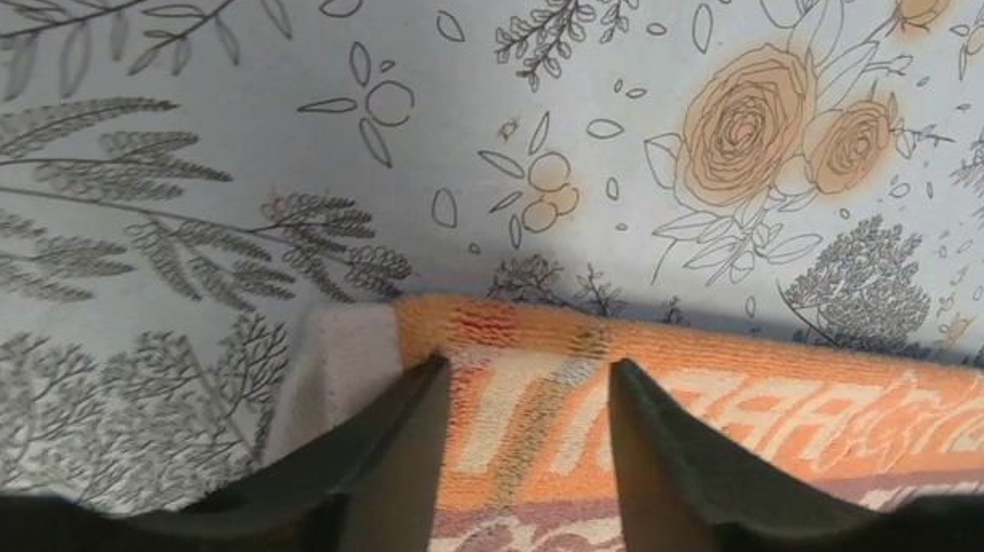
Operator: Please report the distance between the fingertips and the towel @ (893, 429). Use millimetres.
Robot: 195 millimetres
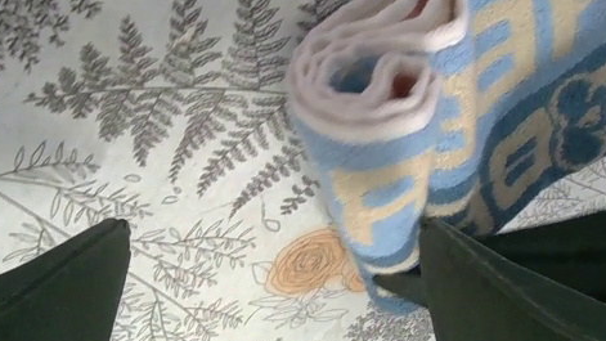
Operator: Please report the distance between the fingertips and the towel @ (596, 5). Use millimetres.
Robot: 136 millimetres
